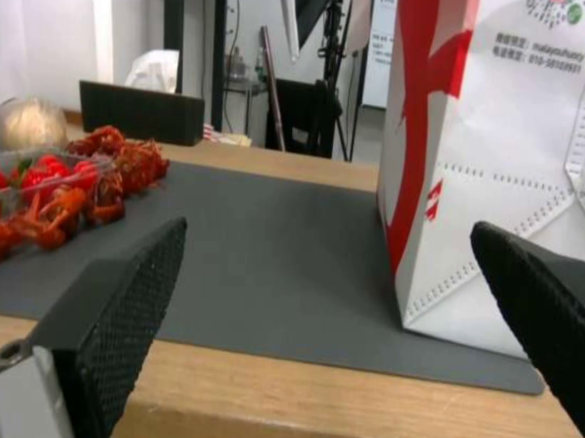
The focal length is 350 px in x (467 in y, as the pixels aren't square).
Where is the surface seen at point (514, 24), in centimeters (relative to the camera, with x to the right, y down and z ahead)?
(12.9, -8.5, 19.8)

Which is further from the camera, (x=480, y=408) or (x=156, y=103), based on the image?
(x=156, y=103)

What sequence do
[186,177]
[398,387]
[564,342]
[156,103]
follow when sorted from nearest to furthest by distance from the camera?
[564,342], [398,387], [186,177], [156,103]

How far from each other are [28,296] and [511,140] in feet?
1.08

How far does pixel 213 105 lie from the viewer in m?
1.42

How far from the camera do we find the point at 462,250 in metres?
0.23

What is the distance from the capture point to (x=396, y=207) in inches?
11.63

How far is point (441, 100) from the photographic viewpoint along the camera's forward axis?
22.0cm

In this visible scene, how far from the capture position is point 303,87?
2.70 meters

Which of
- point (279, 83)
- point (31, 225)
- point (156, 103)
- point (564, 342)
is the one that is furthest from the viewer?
point (279, 83)

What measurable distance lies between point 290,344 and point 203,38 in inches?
45.99

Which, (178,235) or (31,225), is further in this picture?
(31,225)

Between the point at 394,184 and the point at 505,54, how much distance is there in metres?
0.12

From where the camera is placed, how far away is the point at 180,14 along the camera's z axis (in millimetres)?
906

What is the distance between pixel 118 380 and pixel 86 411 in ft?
0.04

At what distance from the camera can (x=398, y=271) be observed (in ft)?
0.88

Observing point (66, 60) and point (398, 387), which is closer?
point (398, 387)

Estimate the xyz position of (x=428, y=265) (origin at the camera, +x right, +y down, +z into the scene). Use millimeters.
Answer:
(91, 24, 232)

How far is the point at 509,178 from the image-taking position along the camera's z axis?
214 mm

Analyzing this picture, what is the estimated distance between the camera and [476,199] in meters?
0.22

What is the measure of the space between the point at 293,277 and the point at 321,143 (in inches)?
83.02

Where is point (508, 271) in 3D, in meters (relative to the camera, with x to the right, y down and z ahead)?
(0.065, 0.012, 0.104)

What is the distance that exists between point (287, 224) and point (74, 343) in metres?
0.34
